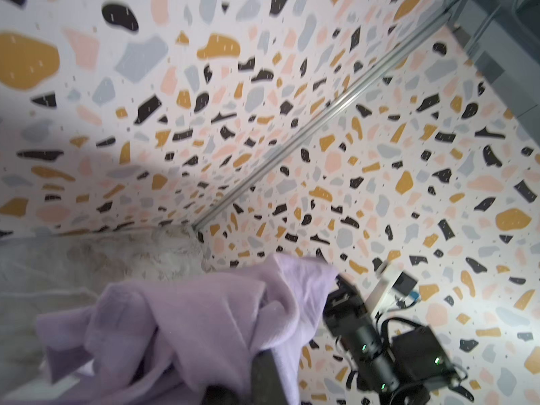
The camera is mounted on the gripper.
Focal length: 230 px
Tell me the distance between pixel x=330, y=113 and pixel x=62, y=243. Use cm. Number only. Answer: 75.7
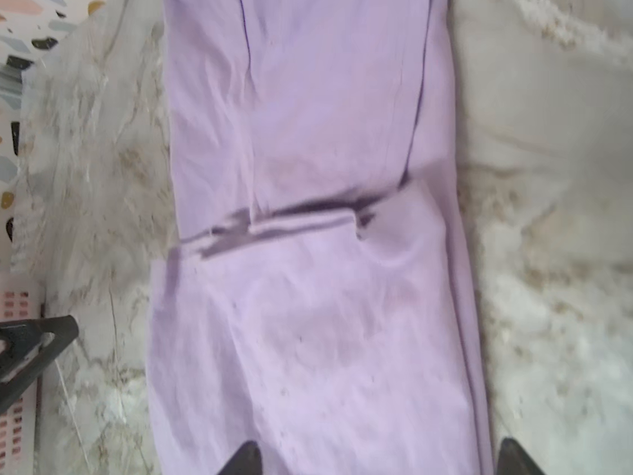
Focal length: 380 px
Tell me the distance between pixel x=218, y=422 and pixel x=363, y=458. Use cm. Number only. Answer: 11.1
